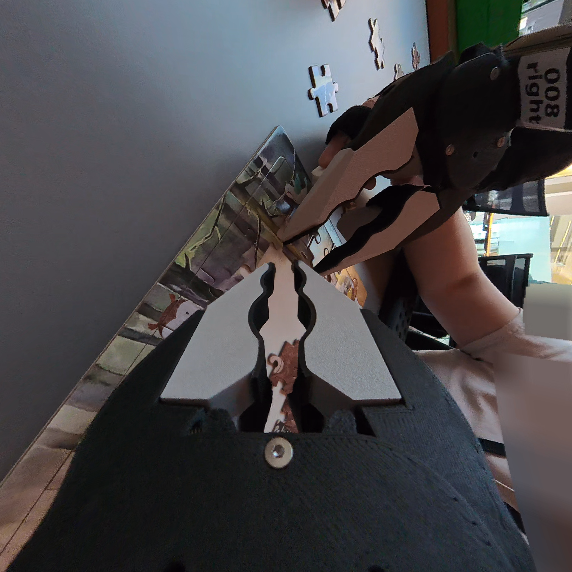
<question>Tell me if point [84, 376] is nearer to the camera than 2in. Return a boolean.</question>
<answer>False</answer>
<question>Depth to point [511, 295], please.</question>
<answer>Approximately 52.7in.</answer>
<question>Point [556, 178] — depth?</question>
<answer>Close to 185.0in.</answer>
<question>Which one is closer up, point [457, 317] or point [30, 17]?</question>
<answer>Point [30, 17].</answer>
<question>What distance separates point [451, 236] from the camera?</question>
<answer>Close to 13.0in.</answer>
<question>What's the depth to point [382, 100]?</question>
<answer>Depth: 5.0in.</answer>
